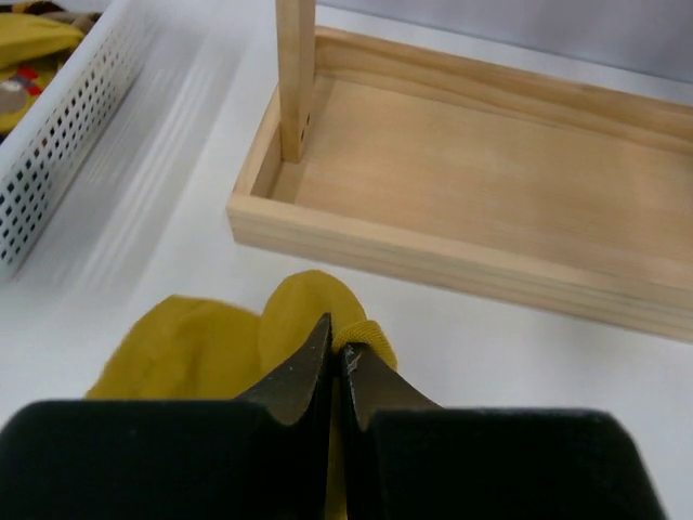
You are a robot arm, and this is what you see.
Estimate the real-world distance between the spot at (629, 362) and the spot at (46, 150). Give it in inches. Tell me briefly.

Approximately 18.5in.

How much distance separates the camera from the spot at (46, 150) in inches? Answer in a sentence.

I'd estimate 11.8in.

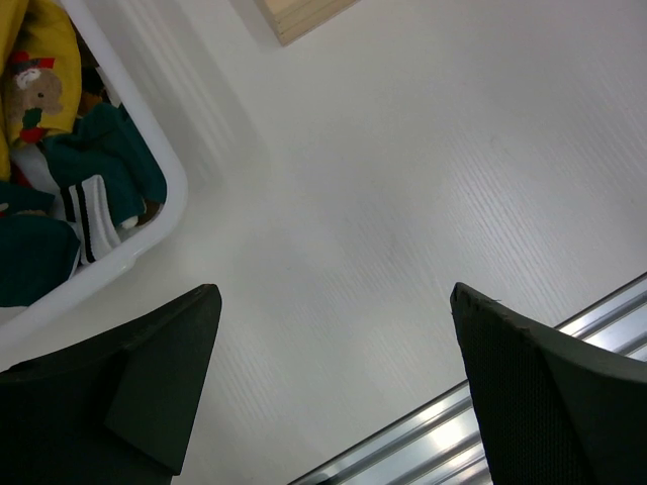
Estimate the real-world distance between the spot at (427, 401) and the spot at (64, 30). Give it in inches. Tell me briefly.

Approximately 17.0in.

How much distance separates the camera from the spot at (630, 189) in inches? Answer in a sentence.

I'd estimate 13.5in.

